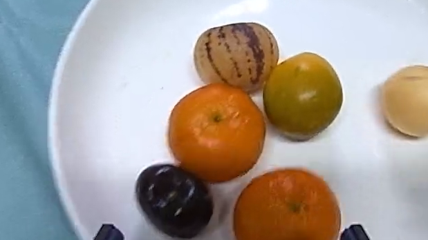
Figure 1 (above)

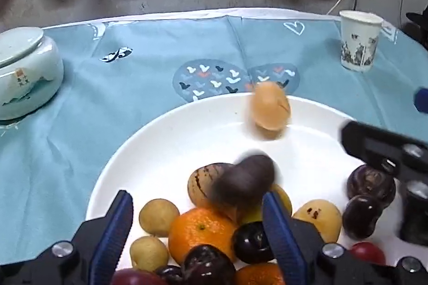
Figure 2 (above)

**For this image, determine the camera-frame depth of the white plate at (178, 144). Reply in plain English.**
Looks like 25 centimeters.

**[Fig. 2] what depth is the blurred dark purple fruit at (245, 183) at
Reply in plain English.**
16 centimeters or so.

